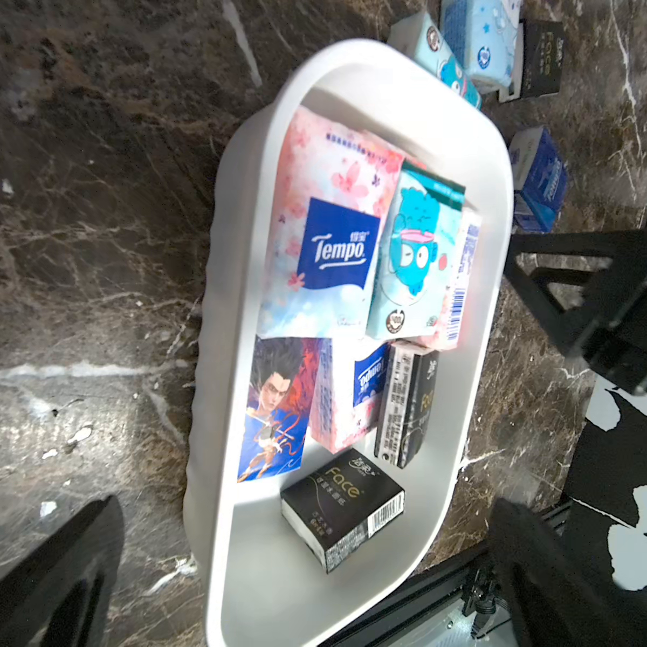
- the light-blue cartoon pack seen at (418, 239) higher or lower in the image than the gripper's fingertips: higher
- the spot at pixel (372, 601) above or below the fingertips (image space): below
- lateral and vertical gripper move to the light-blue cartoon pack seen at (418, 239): 5cm right, 4cm up
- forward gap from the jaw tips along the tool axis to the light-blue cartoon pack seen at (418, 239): 9cm
